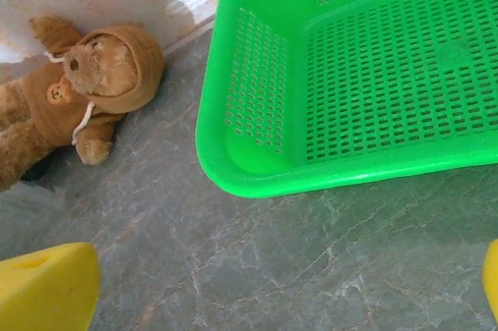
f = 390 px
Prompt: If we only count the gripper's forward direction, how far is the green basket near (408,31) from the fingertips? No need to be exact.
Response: 0.28 metres

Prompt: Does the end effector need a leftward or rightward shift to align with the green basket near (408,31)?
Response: right

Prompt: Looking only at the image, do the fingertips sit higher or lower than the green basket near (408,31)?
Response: lower

